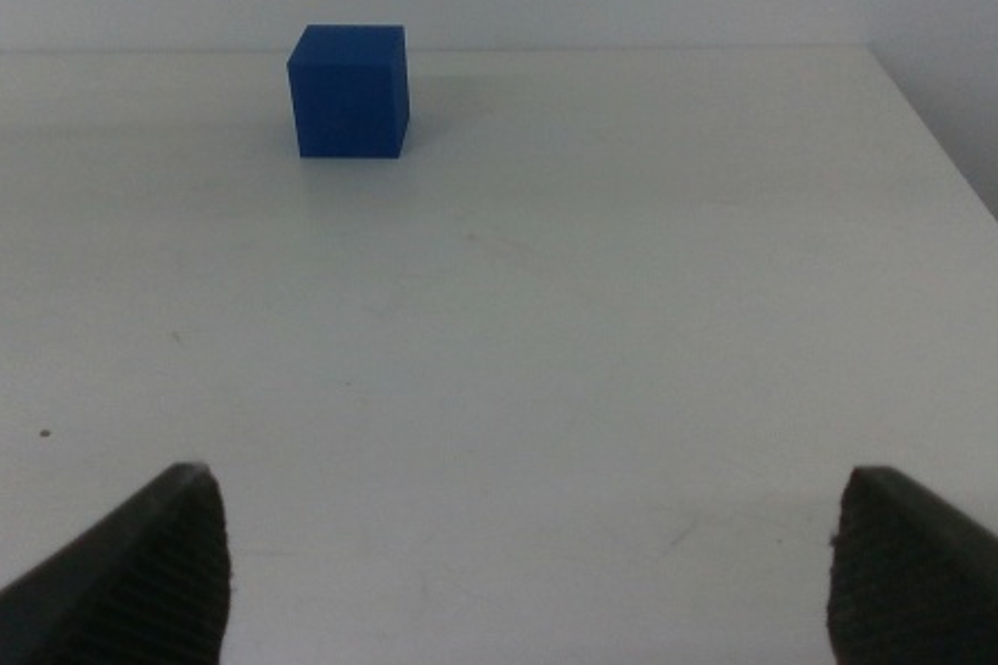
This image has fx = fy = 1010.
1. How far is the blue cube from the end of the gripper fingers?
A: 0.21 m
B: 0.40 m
B: 0.40 m
